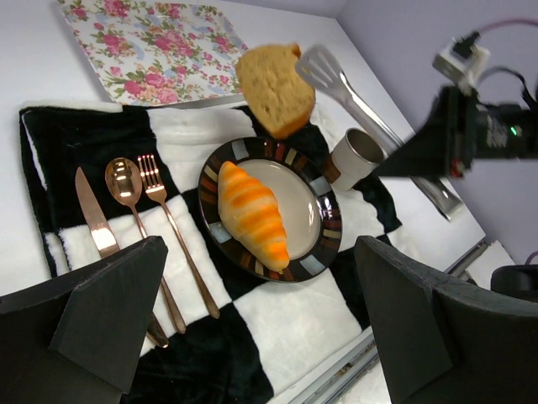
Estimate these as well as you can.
(1) Turn the image upside down: which of the golden-orange croissant or the cup would now appear lower?
Solution: the cup
(2) If you scanned the image starting at its left edge, which would you reach last, the cup or the cutlery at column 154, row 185?
Solution: the cup
(3) Which border of the frame, right or left, lies nearest the cutlery?
Solution: left
(4) The floral tray at column 155, row 54 would fall on which page of a book spread, left or right, if the image is printed as-is?
Solution: left
(5) If a cursor that belongs on the cup sat on the golden-orange croissant instead, which way would it be off, left or right?
Solution: left
(6) To drag a selection box from the center of the cup to the center of the golden-orange croissant in top-origin pixel coordinates, would the y displacement be negative or positive?
Solution: positive
